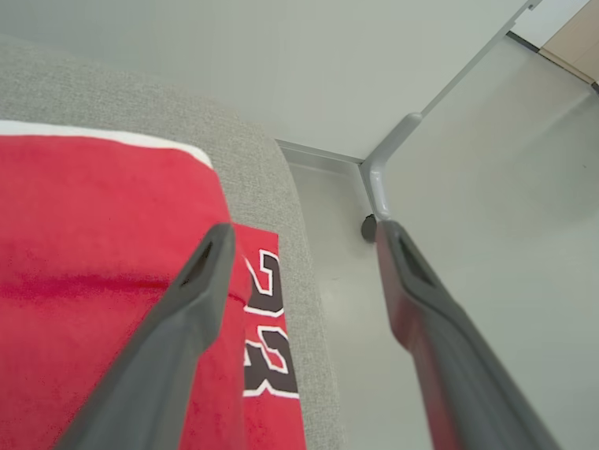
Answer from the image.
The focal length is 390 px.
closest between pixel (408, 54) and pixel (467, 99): pixel (408, 54)
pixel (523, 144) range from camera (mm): 1831
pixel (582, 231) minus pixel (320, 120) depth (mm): 877
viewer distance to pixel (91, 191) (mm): 163
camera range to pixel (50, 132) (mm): 167
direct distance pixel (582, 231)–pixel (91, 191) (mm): 1969
